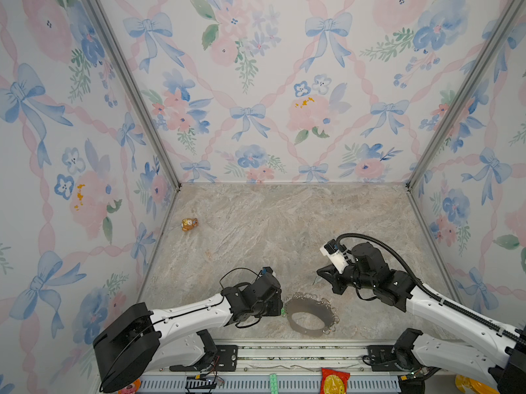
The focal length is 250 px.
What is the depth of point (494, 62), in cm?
79.3
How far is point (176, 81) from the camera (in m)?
0.883
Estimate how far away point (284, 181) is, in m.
1.260
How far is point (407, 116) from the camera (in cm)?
99.2
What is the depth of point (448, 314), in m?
0.493
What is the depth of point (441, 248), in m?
1.068
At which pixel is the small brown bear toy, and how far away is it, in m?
(187, 224), 1.036 m
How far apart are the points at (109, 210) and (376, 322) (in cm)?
94.3
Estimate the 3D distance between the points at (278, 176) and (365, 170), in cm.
42.9
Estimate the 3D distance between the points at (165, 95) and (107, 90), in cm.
18.8
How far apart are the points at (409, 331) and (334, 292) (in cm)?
23.2
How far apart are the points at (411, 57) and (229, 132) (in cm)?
71.6
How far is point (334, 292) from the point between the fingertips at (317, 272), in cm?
9.7
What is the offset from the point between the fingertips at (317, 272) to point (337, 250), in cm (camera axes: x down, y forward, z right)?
-8.7, -10.0, 4.2
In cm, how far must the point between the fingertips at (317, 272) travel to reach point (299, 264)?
18.5
